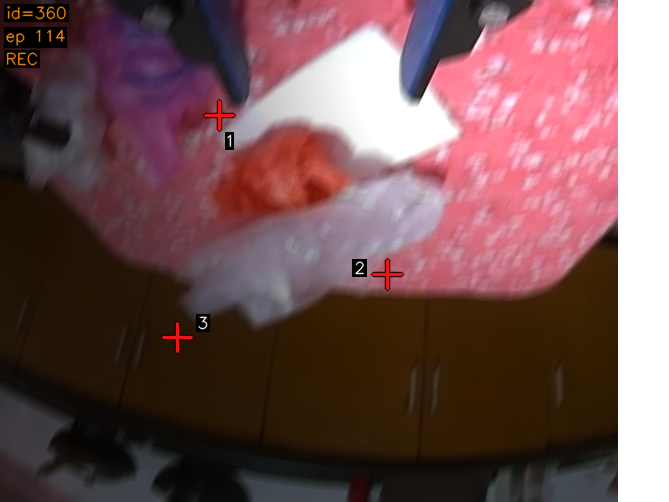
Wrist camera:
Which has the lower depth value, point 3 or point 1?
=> point 1
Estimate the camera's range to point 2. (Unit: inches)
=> 16 inches
